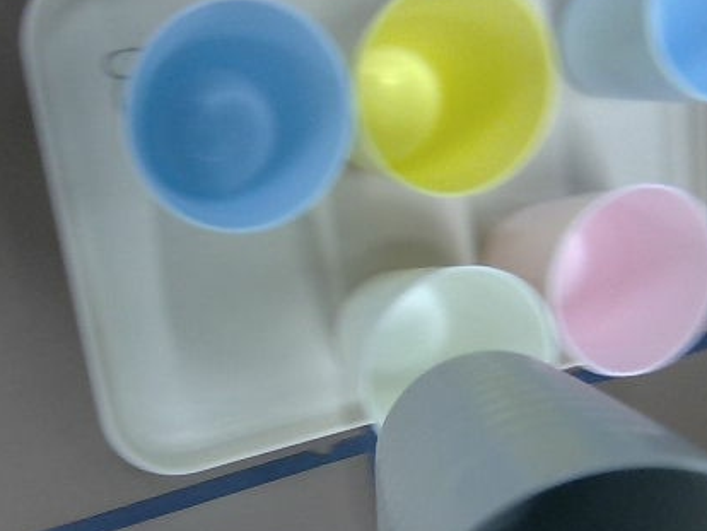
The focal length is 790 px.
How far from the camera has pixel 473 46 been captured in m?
0.358

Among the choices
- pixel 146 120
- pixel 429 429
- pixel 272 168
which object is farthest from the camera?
pixel 272 168

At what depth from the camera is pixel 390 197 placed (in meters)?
0.394

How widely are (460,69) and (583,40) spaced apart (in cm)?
7.4

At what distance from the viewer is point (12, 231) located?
329 mm

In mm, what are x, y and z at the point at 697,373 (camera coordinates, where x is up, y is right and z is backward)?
(-70, 222, -513)

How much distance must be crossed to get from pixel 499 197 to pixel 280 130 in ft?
0.451

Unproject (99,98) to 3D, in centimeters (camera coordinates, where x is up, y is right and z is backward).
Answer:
(7.1, -10.8, -33.9)

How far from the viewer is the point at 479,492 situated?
13.5 centimetres

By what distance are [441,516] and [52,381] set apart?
253 millimetres

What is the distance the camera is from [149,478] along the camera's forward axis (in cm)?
36.8

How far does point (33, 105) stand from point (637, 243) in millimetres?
283

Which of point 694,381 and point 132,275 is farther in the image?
point 694,381

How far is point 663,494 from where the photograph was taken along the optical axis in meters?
0.177

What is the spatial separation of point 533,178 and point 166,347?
21.5cm

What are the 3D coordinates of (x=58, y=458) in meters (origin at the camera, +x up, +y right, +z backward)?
(-0.087, -0.133, -0.348)

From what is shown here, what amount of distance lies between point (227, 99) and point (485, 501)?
0.819 feet

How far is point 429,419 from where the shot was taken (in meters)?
0.173

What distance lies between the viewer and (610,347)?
381 mm

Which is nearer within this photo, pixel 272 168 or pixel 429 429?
pixel 429 429

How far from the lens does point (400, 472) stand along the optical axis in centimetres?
16.3

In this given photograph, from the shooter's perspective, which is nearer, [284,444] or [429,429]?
[429,429]

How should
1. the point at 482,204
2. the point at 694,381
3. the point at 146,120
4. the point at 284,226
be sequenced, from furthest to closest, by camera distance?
the point at 694,381 > the point at 482,204 > the point at 284,226 > the point at 146,120
